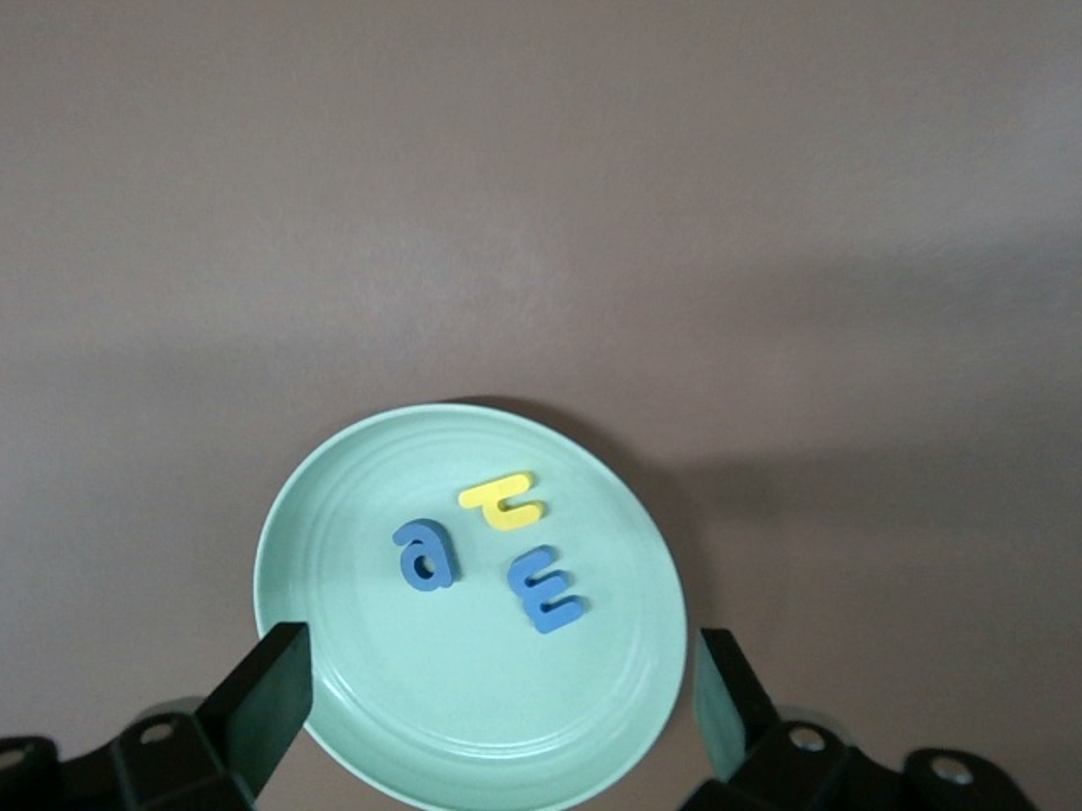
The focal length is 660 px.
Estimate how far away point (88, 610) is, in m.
0.357
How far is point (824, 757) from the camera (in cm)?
10.0
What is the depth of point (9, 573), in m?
0.362
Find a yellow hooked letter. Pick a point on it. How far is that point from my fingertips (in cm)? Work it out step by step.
Where the fingertips would meet: at (505, 660), depth: about 16.4 cm
Yellow hooked letter: at (501, 497), depth: about 29.3 cm
Forward = object depth - fingertip depth = 29.3 - 16.4 = 12.9 cm
Right of the fingertips: about -1.0 cm
Down from the fingertips: about -2.4 cm
Distance = sqrt(forward^2 + right^2 + down^2) = sqrt(12.9^2 + (-1.0)^2 + (-2.4)^2) = 13.2 cm
